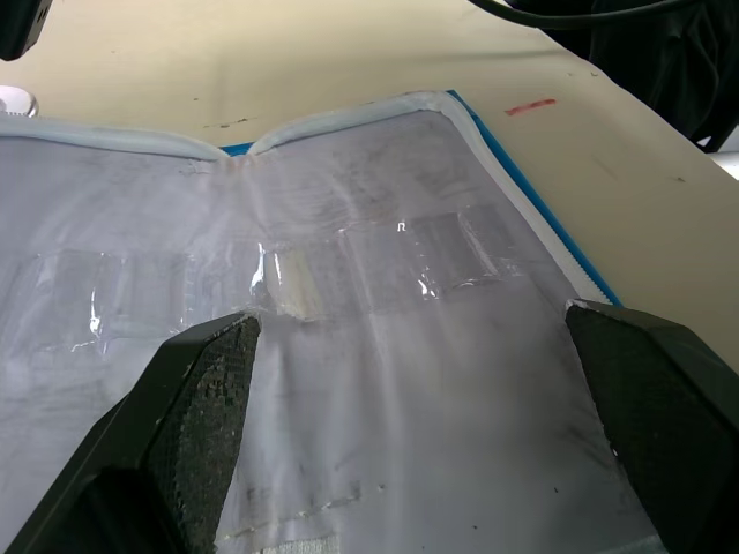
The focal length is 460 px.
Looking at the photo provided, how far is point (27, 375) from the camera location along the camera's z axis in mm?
99

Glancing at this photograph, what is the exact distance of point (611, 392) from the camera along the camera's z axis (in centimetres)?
8.0

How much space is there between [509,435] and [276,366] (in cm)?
5.1

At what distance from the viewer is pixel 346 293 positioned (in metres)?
0.113

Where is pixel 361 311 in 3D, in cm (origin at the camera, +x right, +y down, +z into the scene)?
(-0.2, 0.8, 11.0)

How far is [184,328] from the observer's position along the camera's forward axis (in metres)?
0.105

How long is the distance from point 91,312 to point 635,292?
12.8cm

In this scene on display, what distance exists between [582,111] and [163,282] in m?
0.151

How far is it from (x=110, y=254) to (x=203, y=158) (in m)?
0.047

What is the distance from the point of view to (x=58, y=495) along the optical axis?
2.17 inches

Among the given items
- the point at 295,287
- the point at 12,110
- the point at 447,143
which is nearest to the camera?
the point at 295,287

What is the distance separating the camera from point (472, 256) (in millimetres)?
116

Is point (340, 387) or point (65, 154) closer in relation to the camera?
point (340, 387)

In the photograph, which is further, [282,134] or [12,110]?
[12,110]

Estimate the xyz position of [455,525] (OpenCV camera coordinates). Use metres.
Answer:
(0.015, 0.044, 0.080)

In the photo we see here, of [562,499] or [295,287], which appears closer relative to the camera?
[562,499]

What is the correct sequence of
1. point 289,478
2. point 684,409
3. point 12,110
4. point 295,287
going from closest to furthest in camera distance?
point 684,409 → point 289,478 → point 295,287 → point 12,110

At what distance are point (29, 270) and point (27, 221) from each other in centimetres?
2.4

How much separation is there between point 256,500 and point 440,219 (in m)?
0.081

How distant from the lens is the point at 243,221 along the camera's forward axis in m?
0.130

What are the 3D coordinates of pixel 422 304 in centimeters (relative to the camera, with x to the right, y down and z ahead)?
(1.2, 0.6, 10.9)

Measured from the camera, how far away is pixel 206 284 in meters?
0.115

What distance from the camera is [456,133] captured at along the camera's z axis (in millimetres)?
153
